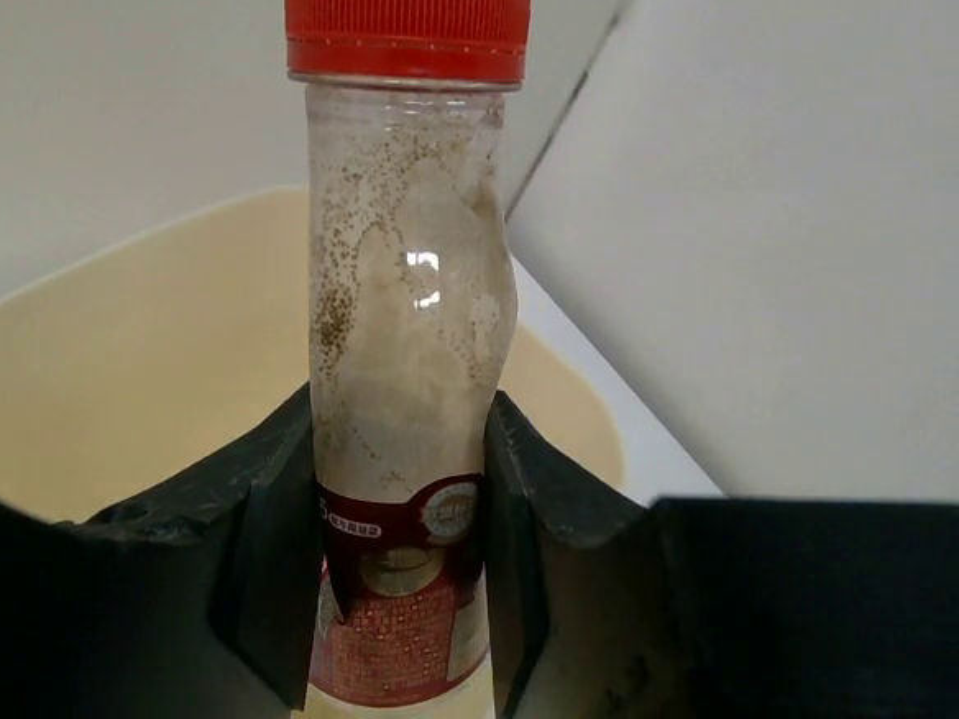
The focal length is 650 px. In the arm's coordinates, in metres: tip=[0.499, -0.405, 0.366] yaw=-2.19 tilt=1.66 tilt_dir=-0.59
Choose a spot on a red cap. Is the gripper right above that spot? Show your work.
Red cap: at (370, 12)
Spot straight below the gripper: (407, 403)
Offset right in the picture ≈ -0.031 m
Offset up in the picture ≈ 0.001 m
Picture right, in the arm's axes = (cos(yaw), sin(yaw)) = (cos(-2.19), sin(-2.19)) = (-0.580, -0.814)
Picture up, in the arm's axes = (-sin(yaw), cos(yaw)) = (0.814, -0.580)
Move = offset right * picture right + offset up * picture up = -0.031 * (-0.580, -0.814) + 0.001 * (0.814, -0.580) = (0.019, 0.025) m
Target = tip + move = (0.499, -0.405) + (0.019, 0.025) = (0.518, -0.380) m
Distance to move = sqrt(0.019^2 + 0.025^2) = 0.031 m
Lined up (within 0.02 m)? 0.031 >= 0.02, so no
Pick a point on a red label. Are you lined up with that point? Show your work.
Red label: at (403, 632)
Spot straight below the gripper: (407, 403)
Offset right in the picture ≈ 0.005 m
Offset up in the picture ≈ -0.047 m
Picture right, in the arm's axes = (cos(yaw), sin(yaw)) = (cos(-2.19), sin(-2.19)) = (-0.580, -0.814)
Picture up, in the arm's axes = (-sin(yaw), cos(yaw)) = (0.814, -0.580)
Move = offset right * picture right + offset up * picture up = 0.005 * (-0.580, -0.814) + (-0.047) * (0.814, -0.580) = (-0.041, 0.023) m
Target = tip + move = (0.499, -0.405) + (-0.041, 0.023) = (0.458, -0.382) m
Distance to move = sqrt((-0.041)^2 + 0.023^2) = 0.047 m
Lined up (within 0.02 m)? 0.047 >= 0.02, so no
